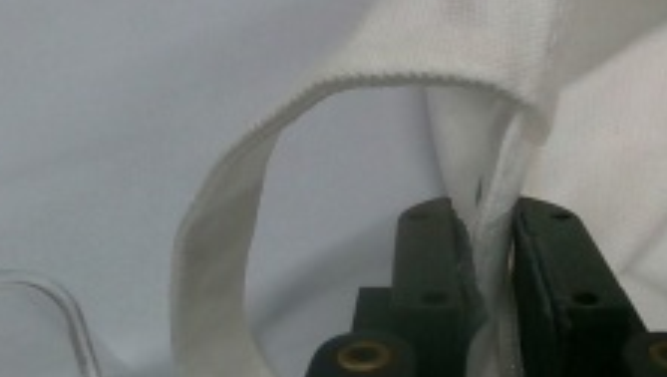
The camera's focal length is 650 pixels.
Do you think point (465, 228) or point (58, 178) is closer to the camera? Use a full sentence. When point (465, 228) and point (58, 178) are compared by distance to the camera, the closer is point (465, 228).
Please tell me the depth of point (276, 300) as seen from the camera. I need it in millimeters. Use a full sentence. In camera coordinates, point (276, 300) has a depth of 187 mm.
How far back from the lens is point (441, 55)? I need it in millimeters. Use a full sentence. Point (441, 55) lies at roughly 90 mm from the camera.
